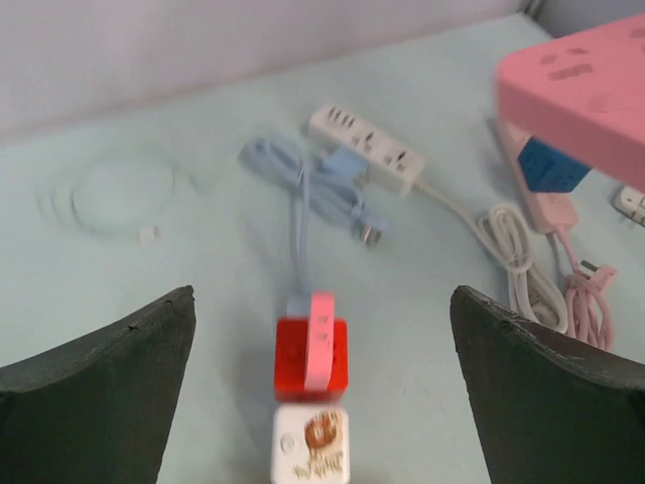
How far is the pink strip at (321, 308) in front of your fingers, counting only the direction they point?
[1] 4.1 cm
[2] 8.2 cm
[2]
